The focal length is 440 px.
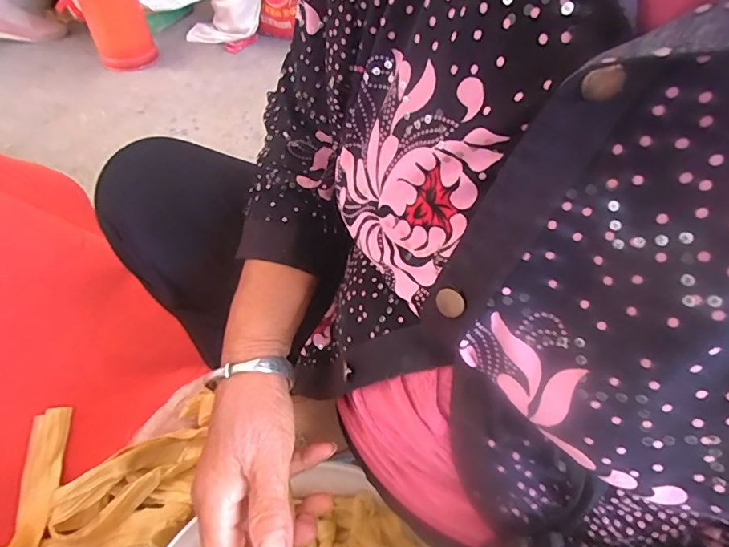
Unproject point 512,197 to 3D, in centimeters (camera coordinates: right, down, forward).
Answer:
(5.4, -2.8, 15.6)

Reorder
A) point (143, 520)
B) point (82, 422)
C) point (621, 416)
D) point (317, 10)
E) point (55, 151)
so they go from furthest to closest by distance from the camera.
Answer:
point (55, 151), point (82, 422), point (143, 520), point (317, 10), point (621, 416)

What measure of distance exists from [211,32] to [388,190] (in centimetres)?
153.1

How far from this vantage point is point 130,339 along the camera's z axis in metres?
0.666

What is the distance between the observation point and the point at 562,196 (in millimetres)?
151

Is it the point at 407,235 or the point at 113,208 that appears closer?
the point at 407,235

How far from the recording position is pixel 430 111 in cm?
18.1

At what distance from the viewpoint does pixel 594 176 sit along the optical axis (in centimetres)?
14.4

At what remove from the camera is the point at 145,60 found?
1.332 metres

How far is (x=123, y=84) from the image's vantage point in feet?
4.218

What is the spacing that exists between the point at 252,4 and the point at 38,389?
3.997 feet

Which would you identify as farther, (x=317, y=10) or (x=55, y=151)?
(x=55, y=151)

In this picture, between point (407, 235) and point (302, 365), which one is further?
point (302, 365)

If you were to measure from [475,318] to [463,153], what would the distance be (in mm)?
66

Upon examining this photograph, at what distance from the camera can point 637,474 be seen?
0.171 m

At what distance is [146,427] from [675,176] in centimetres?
64.0

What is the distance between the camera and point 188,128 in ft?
3.713

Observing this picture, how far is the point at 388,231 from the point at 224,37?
59.04 inches

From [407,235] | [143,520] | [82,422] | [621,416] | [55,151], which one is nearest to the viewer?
[621,416]

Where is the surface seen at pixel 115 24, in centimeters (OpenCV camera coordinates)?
(-67.4, -67.8, 119.6)

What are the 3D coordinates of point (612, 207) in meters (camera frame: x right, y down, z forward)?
(0.083, -0.022, 0.143)

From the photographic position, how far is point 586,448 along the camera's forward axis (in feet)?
0.579

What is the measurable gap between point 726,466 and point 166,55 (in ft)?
5.248
